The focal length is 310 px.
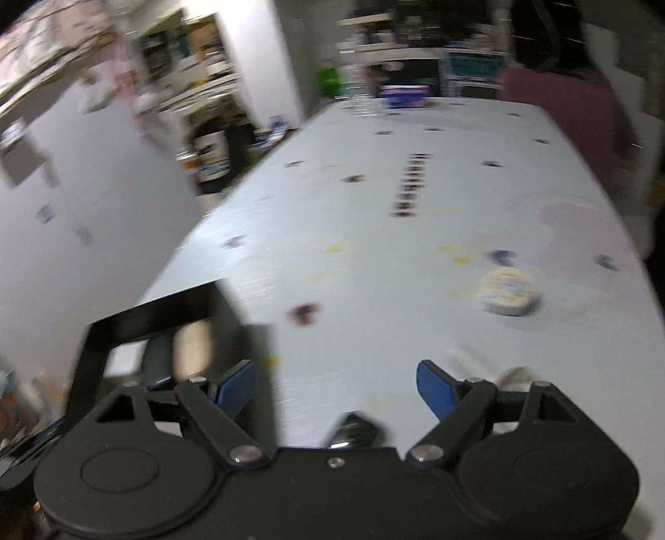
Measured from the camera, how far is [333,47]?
1.84 meters

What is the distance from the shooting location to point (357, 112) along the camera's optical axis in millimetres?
752

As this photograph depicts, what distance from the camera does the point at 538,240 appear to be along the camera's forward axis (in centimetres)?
32.2

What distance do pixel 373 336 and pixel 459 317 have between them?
8.4cm

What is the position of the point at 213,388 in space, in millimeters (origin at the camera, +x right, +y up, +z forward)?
(-41, -33, 92)

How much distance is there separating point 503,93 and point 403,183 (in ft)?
4.68

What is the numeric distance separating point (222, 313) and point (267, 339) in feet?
0.20

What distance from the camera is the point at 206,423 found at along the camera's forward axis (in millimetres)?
64

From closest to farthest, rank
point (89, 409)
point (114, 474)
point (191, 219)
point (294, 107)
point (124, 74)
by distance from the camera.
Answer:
point (114, 474)
point (89, 409)
point (124, 74)
point (191, 219)
point (294, 107)

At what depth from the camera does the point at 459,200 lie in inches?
15.92

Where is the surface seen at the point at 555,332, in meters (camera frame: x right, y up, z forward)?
(0.203, -0.042, 0.239)

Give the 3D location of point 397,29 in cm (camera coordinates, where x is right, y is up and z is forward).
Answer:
(35.9, 161.6, 140.7)

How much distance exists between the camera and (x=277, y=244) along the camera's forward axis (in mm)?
410

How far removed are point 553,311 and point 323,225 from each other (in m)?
0.31

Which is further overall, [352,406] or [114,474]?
[352,406]

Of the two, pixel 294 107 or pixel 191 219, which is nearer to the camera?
pixel 191 219

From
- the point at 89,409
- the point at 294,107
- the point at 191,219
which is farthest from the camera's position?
the point at 294,107

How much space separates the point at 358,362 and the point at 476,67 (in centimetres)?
186.4

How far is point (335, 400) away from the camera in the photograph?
0.24 m

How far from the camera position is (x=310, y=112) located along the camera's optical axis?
1.97 meters

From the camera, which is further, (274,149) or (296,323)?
(274,149)

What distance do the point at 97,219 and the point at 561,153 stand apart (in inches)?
55.28

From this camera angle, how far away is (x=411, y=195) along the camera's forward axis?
434 mm
